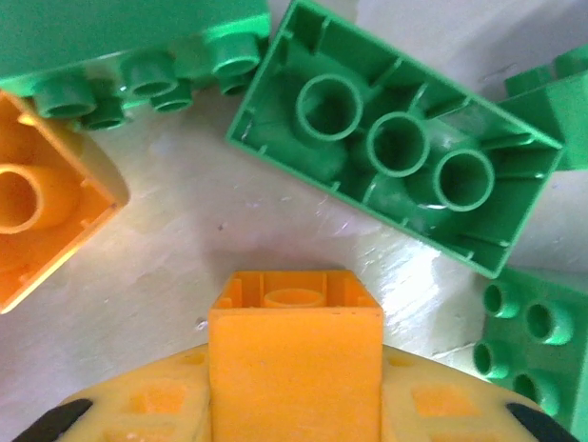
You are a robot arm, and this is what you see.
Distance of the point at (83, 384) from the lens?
9.7 centimeters.
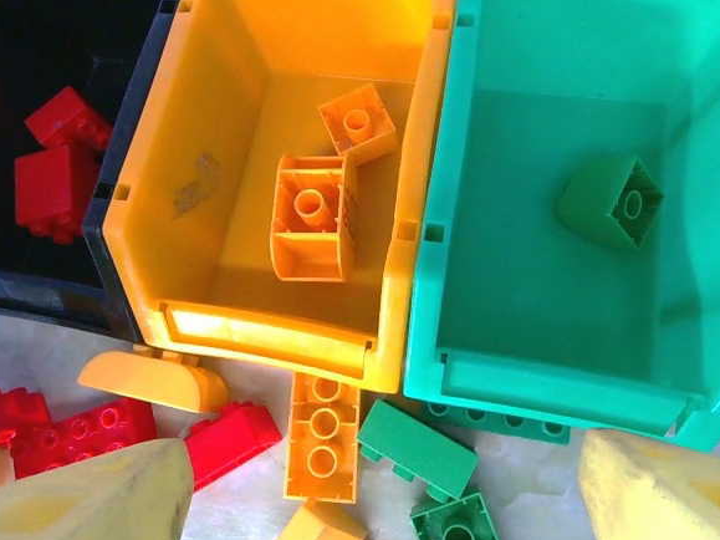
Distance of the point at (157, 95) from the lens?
20.4 centimeters.
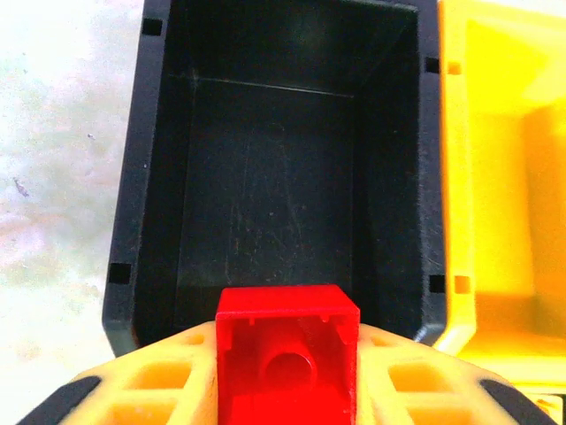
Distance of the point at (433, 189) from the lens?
13.6 centimeters.
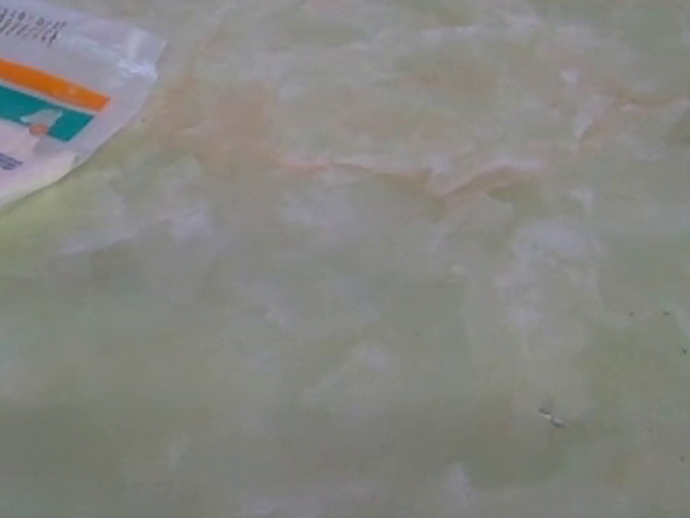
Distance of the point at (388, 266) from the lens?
20.7 centimeters.
